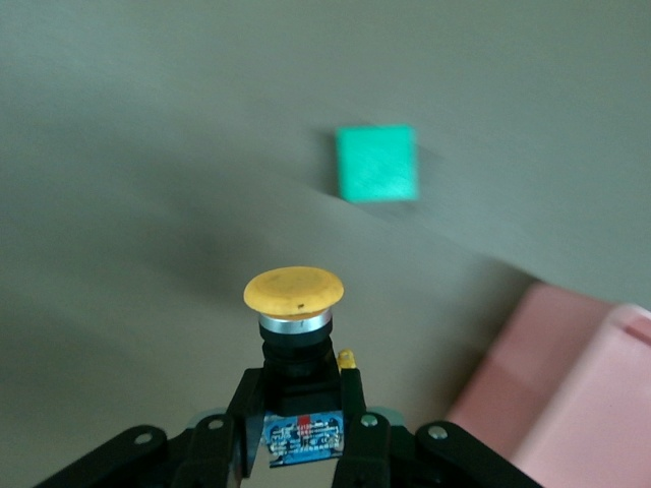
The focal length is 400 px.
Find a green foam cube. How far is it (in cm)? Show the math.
Position in the image: (378, 168)
Endpoints: (337, 165), (416, 162)
Size in the image = sqrt((416 - 337)**2 + (165 - 162)**2) = 79 px
Actual size ~ 5.2 cm
Depth = focal length * actual size / size in the image = 400 * 5.2 / 79 = 26.3 cm
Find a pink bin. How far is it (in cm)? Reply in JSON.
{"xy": [556, 397], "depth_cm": 24.9}
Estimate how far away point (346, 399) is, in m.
0.13
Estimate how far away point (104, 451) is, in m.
0.10
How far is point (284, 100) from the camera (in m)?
0.30
